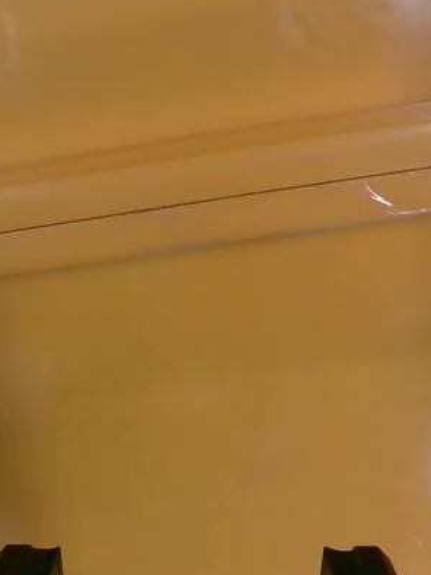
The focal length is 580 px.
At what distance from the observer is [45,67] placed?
244mm

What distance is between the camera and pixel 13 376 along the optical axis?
0.285 meters

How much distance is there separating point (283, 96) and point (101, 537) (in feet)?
0.813

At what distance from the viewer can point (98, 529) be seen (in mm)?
312

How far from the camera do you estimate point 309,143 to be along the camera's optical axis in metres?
0.194

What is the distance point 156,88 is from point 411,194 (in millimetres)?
118

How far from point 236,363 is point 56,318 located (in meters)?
0.091

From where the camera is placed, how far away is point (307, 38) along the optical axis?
0.243 m

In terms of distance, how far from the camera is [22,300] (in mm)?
273

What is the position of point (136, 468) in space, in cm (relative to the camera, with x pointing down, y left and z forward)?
(9.5, 4.2, 30.1)

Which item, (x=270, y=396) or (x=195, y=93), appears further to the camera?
(x=270, y=396)

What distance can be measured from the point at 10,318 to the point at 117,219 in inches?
4.21

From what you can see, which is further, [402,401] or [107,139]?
[402,401]

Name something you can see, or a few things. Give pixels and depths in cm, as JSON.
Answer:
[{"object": "bare yellow bin", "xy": [207, 401], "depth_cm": 29.0}]

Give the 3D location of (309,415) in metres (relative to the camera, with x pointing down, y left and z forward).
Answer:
(0.065, -0.047, 0.293)

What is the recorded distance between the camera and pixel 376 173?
196 millimetres

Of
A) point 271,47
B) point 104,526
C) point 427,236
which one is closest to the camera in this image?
point 271,47

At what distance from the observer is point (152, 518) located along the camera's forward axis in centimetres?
31.0
